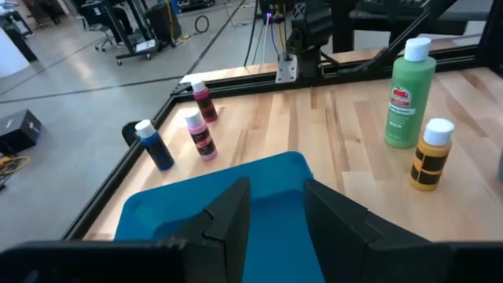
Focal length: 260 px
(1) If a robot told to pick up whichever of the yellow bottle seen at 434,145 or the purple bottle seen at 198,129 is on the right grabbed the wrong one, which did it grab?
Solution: the purple bottle
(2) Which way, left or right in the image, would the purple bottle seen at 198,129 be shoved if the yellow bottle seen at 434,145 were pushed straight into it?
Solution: left
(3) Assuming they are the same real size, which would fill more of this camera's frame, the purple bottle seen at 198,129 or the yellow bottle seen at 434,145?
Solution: the yellow bottle
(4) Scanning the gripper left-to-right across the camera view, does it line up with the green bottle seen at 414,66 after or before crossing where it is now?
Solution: after
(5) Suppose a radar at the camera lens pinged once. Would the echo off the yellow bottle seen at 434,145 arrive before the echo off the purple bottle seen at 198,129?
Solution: yes
